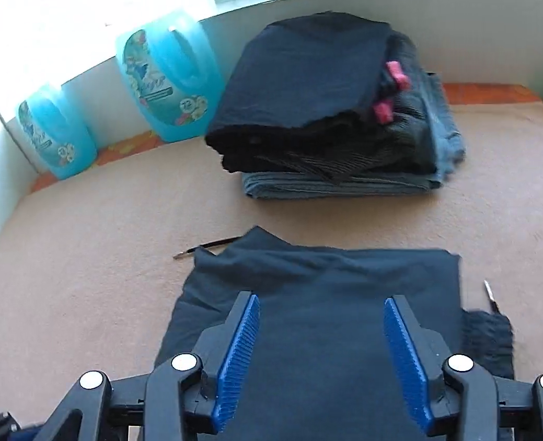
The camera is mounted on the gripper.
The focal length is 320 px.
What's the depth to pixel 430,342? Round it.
It's about 3 in away.

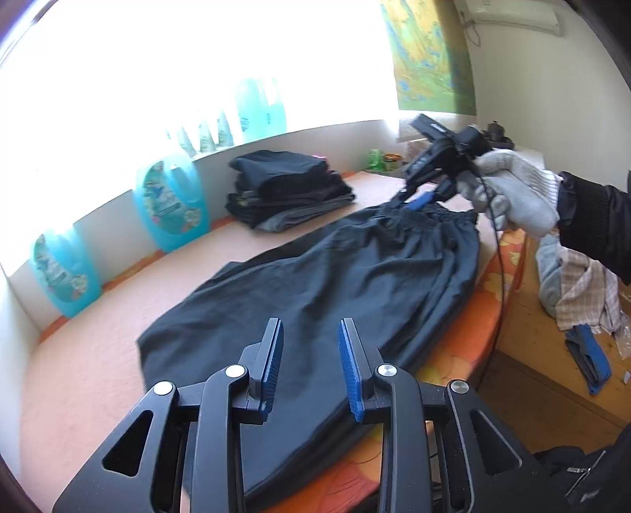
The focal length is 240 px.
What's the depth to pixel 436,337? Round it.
It's about 8 in away.

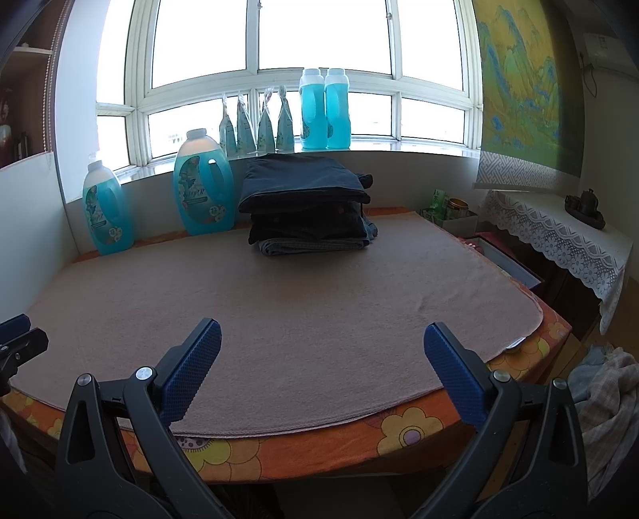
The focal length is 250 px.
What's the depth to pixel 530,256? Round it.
It's about 27 in away.

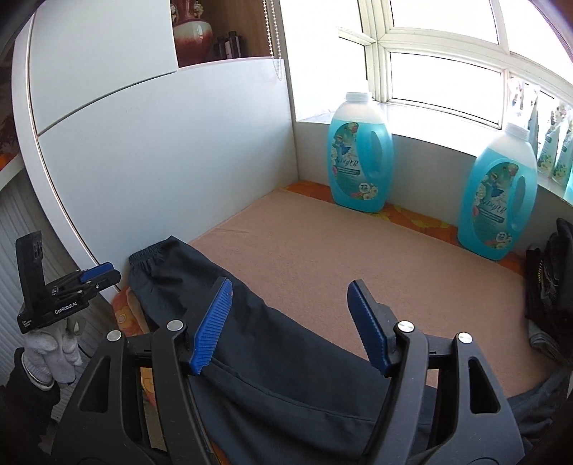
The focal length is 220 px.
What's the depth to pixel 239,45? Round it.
It's about 19 in away.

